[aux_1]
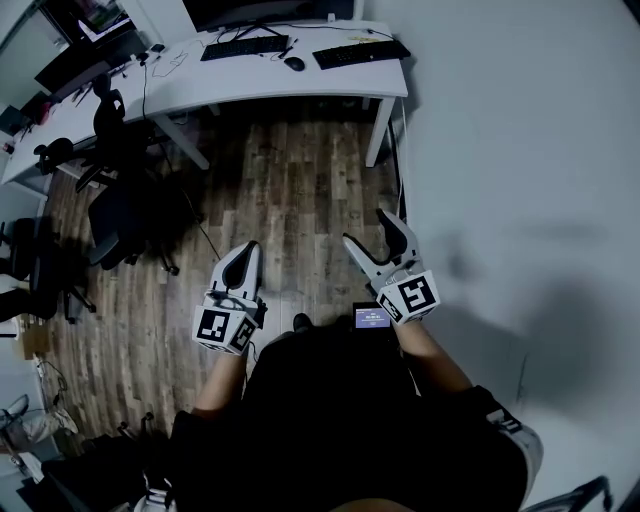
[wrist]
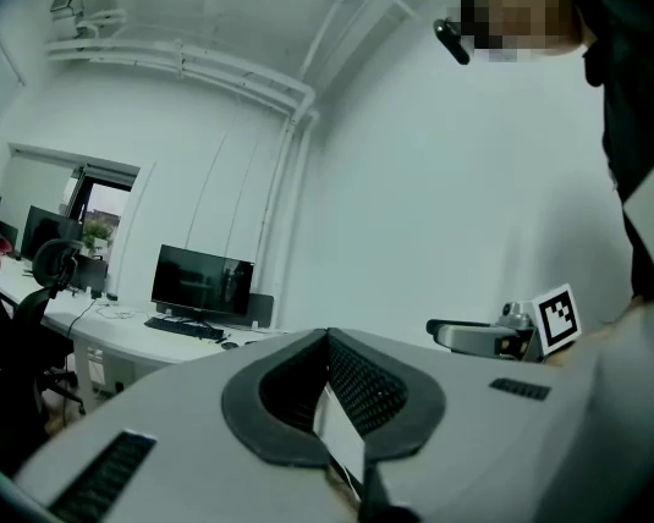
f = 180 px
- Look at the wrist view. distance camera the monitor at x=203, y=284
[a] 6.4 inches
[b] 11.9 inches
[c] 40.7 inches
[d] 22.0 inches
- c
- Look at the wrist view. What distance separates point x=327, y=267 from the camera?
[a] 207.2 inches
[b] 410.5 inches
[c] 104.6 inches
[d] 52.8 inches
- d
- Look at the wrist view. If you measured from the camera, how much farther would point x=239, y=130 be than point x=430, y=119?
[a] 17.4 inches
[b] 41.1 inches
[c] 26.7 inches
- c
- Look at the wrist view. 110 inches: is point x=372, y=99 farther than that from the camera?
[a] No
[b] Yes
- a
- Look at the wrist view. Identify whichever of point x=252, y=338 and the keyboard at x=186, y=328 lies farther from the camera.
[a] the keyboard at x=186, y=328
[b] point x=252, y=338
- b
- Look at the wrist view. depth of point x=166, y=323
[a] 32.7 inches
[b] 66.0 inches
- a
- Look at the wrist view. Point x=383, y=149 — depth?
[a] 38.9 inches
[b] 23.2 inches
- a
